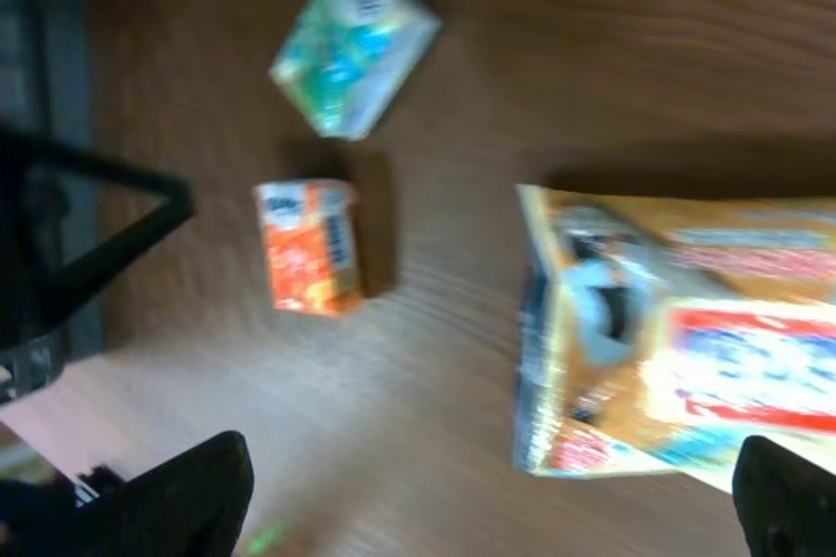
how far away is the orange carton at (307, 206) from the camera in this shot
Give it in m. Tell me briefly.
0.264 m from the camera.
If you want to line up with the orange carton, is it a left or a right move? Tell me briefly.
Left!
